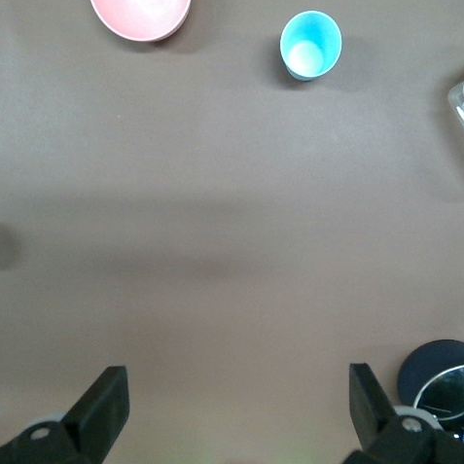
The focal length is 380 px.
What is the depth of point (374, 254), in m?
0.599
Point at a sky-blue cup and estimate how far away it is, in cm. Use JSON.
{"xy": [311, 40], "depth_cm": 53.1}
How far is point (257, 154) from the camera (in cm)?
57.3
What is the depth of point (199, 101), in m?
0.559
